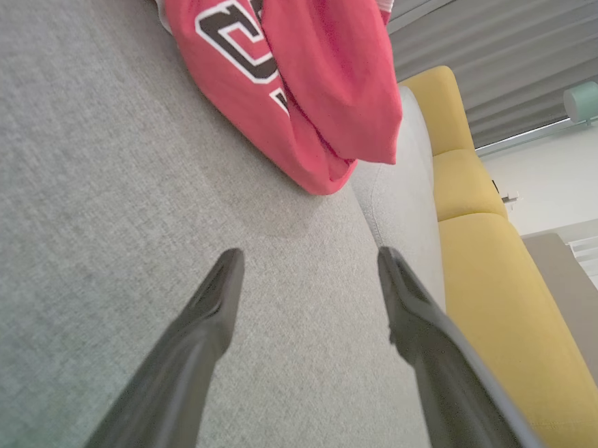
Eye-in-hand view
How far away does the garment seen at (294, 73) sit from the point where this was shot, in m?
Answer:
Around 0.177 meters.
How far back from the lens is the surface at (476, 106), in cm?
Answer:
Around 327.5 centimeters.
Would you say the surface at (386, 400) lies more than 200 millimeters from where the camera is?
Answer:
Yes.
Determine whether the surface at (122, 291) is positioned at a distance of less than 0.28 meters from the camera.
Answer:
Yes.
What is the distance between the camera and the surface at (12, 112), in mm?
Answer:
Around 108 millimeters.
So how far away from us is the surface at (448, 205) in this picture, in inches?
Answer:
Around 69.9 inches.
